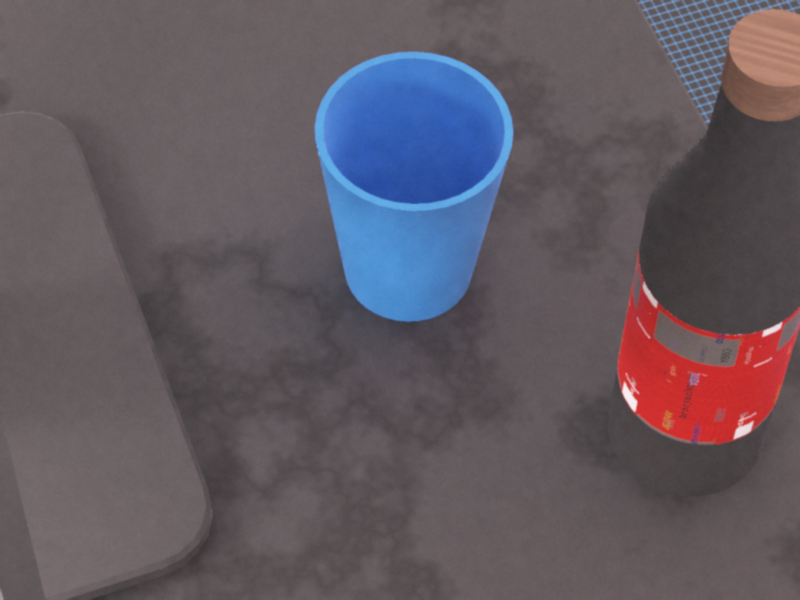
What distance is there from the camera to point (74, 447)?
89.2cm

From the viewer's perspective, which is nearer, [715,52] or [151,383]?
[151,383]

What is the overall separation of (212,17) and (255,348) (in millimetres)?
168

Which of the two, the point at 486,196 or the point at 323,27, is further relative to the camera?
the point at 323,27

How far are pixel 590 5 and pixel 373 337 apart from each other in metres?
0.193

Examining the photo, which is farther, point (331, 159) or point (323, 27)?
point (323, 27)

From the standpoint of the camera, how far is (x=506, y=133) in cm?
87.4

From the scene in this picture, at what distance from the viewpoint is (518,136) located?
98.7 centimetres

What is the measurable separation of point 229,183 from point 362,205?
12.4 cm

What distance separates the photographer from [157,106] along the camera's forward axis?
3.255 ft

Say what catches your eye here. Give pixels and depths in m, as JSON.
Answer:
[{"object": "bottle", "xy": [717, 279], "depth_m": 0.778}]

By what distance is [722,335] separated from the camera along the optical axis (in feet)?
2.629

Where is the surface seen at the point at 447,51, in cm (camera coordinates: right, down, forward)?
(2.0, -10.5, 101.1)

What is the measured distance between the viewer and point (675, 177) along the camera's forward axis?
0.782m

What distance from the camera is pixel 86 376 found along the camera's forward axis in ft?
2.982

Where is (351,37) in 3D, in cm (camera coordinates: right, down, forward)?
(-2.1, -11.2, 101.4)

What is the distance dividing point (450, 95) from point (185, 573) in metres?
0.205

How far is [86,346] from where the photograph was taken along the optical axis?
3.006 feet
